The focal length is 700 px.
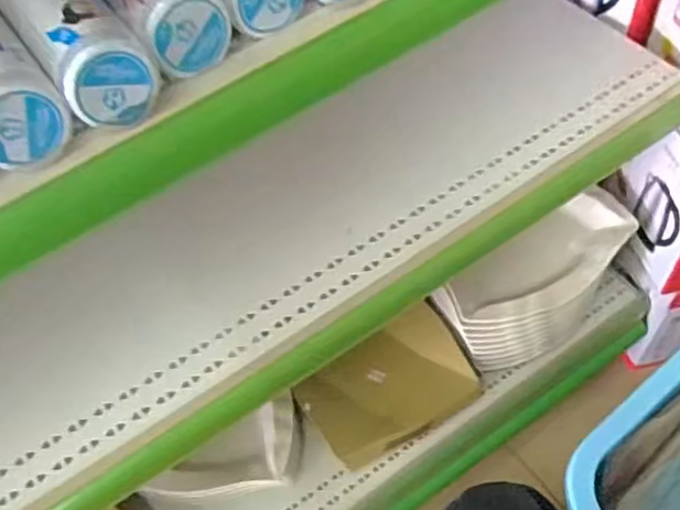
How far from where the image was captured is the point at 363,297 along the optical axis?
2.167 feet

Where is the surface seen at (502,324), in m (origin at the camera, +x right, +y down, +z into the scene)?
(0.208, 0.092, 0.888)

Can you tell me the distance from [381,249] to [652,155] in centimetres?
44.6

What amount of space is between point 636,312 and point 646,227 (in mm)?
157

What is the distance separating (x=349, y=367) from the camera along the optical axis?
3.145ft

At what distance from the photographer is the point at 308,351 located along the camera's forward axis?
25.52 inches

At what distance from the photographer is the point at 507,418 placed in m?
0.990

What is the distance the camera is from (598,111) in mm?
769

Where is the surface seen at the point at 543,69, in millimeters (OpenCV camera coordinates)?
(258, -225, 921)

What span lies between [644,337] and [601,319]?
0.303 ft

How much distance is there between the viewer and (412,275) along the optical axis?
67.5 cm

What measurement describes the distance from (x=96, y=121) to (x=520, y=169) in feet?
1.551

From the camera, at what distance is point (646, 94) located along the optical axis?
0.776 metres

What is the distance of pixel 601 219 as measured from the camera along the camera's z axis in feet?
3.114

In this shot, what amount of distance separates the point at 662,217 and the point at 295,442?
562 mm

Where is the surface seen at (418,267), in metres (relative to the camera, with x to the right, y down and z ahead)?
(0.076, 0.015, 0.677)

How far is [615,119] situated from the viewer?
0.759 meters

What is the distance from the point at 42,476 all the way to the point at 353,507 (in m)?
0.438
